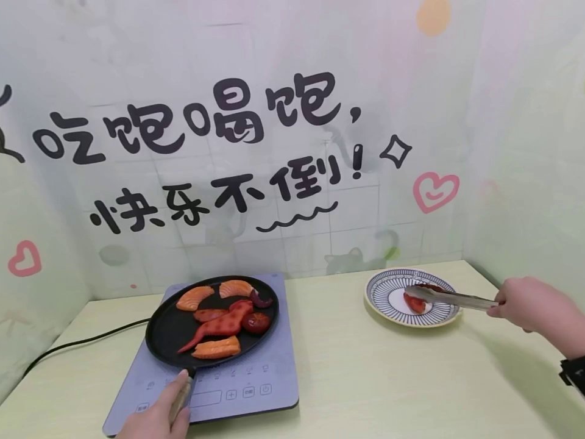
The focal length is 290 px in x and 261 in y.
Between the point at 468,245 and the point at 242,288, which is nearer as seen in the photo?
the point at 242,288

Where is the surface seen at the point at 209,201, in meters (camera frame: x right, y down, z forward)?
(-0.185, -0.044, 0.653)

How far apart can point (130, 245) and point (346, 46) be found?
0.67 metres

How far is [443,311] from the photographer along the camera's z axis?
1.988ft

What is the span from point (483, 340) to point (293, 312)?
379mm

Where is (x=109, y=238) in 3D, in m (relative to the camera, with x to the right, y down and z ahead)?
(-0.434, 0.050, 0.704)

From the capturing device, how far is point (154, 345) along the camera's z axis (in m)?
0.53

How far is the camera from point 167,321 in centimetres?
59.4

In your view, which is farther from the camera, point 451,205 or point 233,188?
point 451,205

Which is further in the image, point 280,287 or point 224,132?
point 280,287

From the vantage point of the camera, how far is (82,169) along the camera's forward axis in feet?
2.05

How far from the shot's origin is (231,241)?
709 millimetres

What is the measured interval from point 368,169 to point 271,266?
356mm

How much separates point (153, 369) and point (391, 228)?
1.944 feet

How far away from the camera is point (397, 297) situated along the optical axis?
0.66 m

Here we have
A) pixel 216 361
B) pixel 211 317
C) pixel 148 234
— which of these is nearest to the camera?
pixel 216 361

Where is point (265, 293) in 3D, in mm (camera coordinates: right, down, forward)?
(-57, 176, 634)

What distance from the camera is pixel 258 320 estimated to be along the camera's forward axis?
53.8 cm

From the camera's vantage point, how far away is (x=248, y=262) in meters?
0.74

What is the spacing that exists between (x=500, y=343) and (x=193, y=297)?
1.993ft

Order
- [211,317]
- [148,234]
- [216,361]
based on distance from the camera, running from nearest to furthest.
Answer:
1. [216,361]
2. [211,317]
3. [148,234]

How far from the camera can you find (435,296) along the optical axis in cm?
58.3

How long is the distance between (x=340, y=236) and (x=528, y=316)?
405 millimetres
